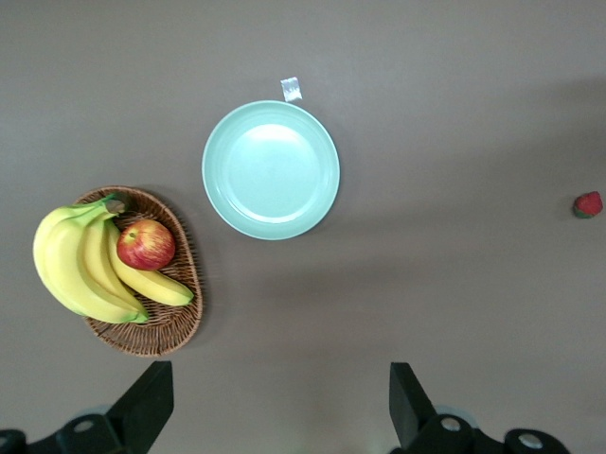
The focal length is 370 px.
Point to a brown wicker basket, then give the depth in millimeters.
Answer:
[151,335], 600 millimeters

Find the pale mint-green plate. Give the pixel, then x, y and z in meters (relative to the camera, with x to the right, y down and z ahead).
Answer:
(271, 171), at (-0.051, -0.088, 0.543)

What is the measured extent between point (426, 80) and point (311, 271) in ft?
1.066

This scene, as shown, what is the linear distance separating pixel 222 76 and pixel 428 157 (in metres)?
0.318

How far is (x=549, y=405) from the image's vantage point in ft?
1.983

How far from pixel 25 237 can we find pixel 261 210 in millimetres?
397

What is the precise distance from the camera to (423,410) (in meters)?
0.115

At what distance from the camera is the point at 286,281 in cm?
58.5

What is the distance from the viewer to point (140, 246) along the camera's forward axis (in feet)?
1.665

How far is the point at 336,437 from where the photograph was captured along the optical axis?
0.643 metres

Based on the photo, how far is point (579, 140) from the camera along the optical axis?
51.3 cm

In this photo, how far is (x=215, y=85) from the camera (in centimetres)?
52.6

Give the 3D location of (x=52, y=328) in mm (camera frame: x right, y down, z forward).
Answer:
(-439, 169, 629)

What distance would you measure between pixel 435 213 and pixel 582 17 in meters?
0.313

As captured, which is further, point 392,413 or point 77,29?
point 77,29

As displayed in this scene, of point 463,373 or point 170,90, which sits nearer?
point 170,90

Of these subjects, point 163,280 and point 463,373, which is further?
point 463,373

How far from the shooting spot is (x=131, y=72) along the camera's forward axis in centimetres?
52.8

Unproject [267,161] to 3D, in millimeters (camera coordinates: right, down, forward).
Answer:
(-57, -103, 540)
